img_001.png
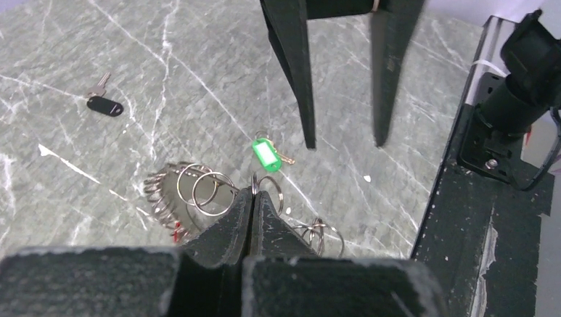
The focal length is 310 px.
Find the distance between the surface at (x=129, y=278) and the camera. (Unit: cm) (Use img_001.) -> 3.1 cm
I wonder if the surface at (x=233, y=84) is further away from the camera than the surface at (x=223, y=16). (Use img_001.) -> no
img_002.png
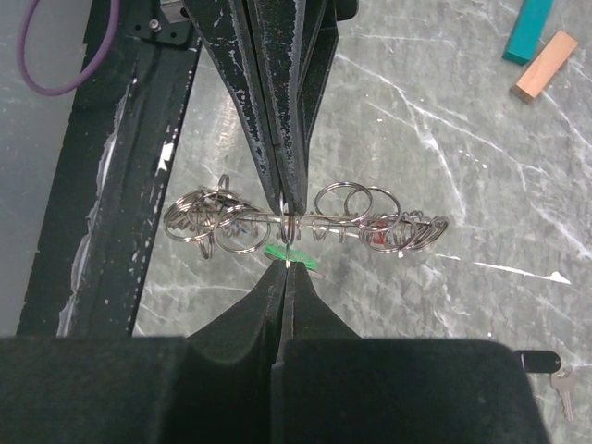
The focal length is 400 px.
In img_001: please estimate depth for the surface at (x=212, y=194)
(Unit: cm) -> 34.9 cm
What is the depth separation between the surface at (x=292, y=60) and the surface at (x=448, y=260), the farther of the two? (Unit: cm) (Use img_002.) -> 29.7 cm
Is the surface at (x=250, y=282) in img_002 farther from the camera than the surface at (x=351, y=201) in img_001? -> yes
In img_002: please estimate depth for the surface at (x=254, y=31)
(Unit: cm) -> 11.2 cm
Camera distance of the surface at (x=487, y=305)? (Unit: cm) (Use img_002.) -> 40.8 cm
